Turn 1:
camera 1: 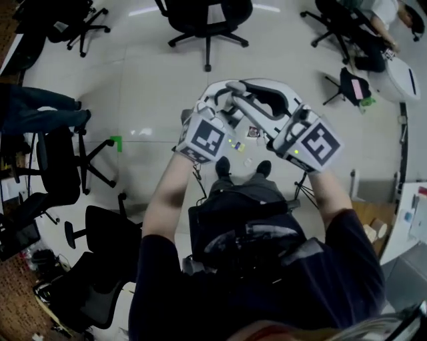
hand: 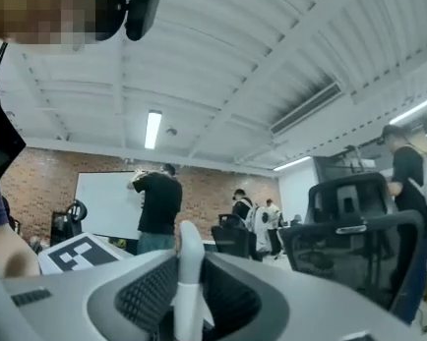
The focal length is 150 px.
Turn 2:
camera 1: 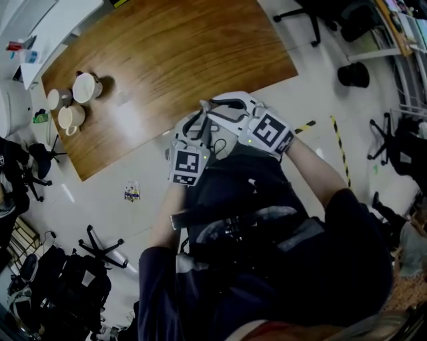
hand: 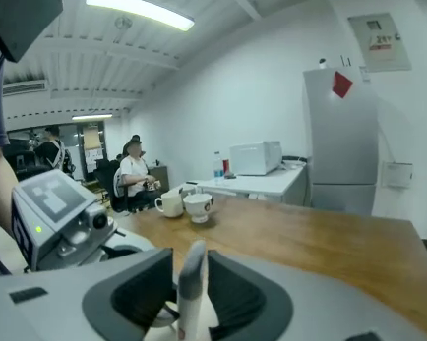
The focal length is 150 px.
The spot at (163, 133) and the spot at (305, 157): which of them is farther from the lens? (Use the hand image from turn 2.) The spot at (163, 133)
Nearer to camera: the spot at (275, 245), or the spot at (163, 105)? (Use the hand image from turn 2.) The spot at (275, 245)
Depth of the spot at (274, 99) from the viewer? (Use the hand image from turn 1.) 2.33 m
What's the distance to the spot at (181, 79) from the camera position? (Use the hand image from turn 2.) 2.69 m
